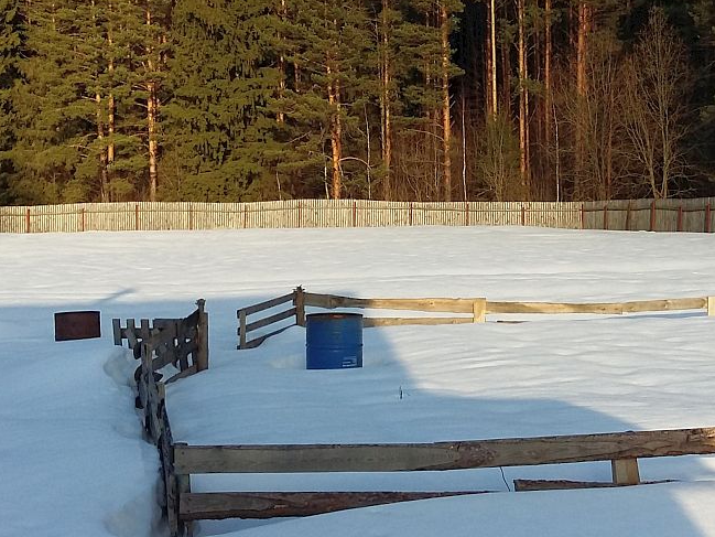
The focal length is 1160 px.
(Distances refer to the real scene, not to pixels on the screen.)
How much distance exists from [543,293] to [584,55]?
1113 inches

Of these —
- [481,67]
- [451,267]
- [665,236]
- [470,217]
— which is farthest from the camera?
[481,67]

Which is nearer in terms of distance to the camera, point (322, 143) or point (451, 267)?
point (451, 267)

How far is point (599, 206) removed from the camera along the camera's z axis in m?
47.6

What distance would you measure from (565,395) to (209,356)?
671cm

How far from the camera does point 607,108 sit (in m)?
50.4

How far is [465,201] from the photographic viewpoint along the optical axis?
53748 mm

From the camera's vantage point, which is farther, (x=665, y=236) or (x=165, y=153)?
(x=165, y=153)

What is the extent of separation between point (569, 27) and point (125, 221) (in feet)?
75.0

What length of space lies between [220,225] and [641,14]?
23761 millimetres

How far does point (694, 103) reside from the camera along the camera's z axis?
177 ft

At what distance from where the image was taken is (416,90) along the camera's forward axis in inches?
2138

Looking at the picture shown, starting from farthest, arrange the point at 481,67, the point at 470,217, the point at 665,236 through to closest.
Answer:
1. the point at 481,67
2. the point at 470,217
3. the point at 665,236

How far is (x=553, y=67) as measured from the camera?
5515 cm

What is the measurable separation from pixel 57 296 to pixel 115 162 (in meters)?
31.6

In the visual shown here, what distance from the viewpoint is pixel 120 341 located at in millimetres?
17057

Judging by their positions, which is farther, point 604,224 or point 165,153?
point 165,153

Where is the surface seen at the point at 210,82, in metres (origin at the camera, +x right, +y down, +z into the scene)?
(-7.28, -9.31, 57.75)

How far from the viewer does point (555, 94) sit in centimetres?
5299

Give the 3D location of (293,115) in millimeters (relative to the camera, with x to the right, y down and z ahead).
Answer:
(-3040, -7369, 55487)

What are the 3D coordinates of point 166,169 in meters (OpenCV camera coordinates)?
(-9.58, -5.04, 58.88)

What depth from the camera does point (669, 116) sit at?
50692 mm

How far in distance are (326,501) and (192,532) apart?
1.02 meters
